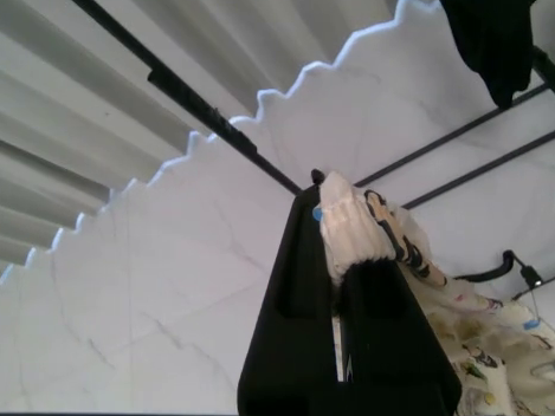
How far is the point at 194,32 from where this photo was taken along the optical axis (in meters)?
1.17

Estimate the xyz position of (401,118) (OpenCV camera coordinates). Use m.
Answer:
(0.385, -0.276, 1.180)

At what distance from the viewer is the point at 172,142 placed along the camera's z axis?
4.871ft

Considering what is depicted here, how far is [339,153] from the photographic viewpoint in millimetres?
1249

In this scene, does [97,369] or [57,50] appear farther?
[97,369]

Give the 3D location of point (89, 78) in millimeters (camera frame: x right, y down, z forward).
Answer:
(-565, -389, 1170)

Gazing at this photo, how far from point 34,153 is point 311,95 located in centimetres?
97.8

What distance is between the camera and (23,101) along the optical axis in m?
1.15

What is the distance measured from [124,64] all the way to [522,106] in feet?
3.71

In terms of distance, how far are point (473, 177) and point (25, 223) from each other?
1.73m

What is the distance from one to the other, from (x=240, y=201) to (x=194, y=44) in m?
0.53

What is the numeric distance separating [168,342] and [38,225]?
86.6cm

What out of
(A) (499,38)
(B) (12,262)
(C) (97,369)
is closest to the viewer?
(A) (499,38)

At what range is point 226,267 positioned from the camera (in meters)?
1.30

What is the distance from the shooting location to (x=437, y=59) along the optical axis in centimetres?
118.8

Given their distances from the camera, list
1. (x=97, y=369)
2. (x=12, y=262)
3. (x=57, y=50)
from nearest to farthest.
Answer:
(x=57, y=50)
(x=97, y=369)
(x=12, y=262)

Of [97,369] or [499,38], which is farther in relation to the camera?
[97,369]

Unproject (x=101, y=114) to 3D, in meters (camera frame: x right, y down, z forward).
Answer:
(-0.574, -0.306, 1.269)

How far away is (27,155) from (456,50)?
148.9cm

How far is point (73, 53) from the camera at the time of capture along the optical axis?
109.1cm

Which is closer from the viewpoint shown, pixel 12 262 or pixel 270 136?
pixel 270 136

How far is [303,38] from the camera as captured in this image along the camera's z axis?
1255 mm

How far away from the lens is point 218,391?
1.13 meters
